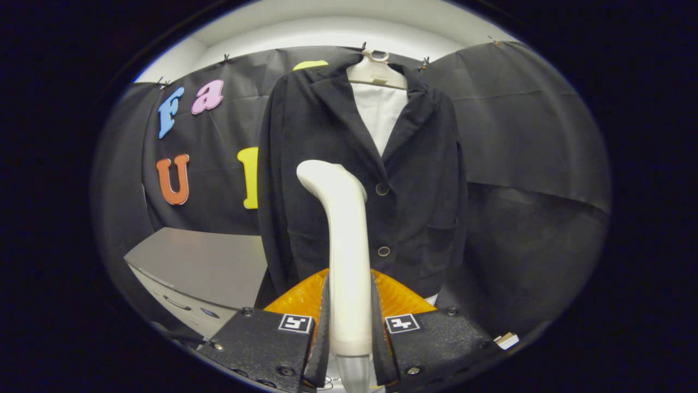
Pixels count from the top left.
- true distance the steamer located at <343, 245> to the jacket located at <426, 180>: 24cm
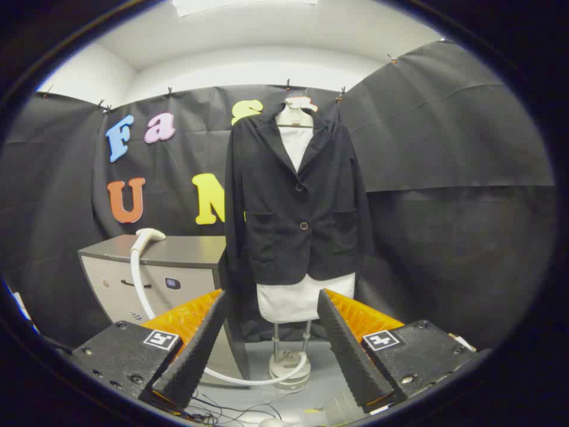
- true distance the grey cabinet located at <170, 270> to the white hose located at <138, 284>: 10cm
